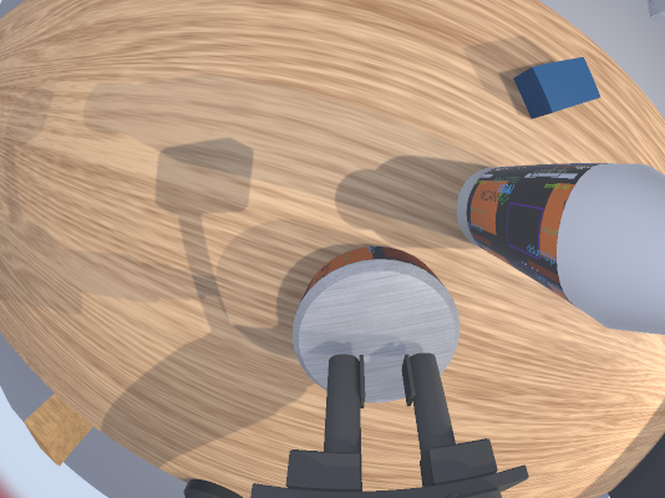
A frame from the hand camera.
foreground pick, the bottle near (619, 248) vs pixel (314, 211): the bottle near (619, 248)
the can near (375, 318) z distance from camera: 125 mm
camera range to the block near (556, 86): 100 mm
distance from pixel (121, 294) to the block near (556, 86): 322 mm
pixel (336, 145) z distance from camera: 142 mm
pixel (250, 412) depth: 191 mm
